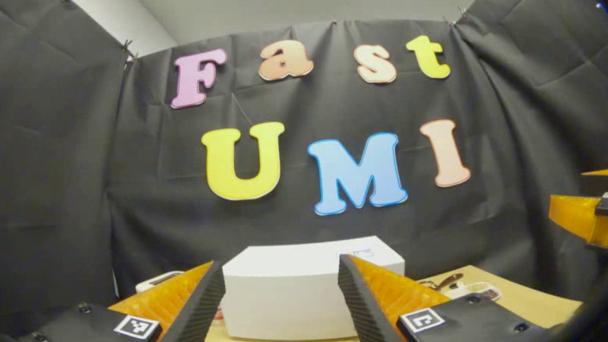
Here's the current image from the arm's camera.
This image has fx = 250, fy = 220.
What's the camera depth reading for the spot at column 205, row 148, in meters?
0.996

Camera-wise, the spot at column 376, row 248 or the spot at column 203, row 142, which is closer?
spot at column 376, row 248

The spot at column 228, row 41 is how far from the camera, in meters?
1.173

